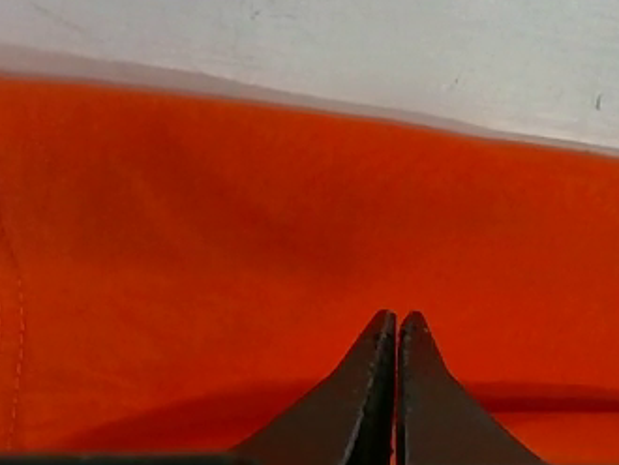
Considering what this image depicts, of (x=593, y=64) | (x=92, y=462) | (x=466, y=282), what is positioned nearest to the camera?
(x=92, y=462)

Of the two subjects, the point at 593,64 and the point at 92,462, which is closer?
the point at 92,462

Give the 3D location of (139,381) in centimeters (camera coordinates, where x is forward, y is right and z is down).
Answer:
(21.0, -4.6, 4.1)

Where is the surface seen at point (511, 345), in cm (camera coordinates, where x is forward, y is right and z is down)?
(19.0, 5.4, 3.1)

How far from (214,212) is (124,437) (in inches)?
2.98

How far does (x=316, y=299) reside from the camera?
19.4cm

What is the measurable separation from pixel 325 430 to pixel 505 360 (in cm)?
11.5

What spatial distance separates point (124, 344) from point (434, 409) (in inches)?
5.07

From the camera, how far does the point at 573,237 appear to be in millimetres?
177

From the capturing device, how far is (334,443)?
8.5cm

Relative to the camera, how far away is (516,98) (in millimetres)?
169

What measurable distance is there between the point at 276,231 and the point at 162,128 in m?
0.04

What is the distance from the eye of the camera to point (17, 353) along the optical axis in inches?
8.21

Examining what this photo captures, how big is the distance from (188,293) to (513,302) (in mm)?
85

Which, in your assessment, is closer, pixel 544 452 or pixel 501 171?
pixel 501 171

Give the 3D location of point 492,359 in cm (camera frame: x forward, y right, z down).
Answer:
(19.3, 4.9, 3.4)

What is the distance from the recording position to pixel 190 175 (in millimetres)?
182

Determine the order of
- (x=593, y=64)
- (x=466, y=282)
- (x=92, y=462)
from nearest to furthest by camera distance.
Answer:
(x=92, y=462)
(x=593, y=64)
(x=466, y=282)

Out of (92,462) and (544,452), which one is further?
(544,452)

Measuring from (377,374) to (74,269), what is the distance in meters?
0.11

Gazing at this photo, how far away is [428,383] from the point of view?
4.15 inches

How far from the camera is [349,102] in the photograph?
0.17 meters

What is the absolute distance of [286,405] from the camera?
209mm
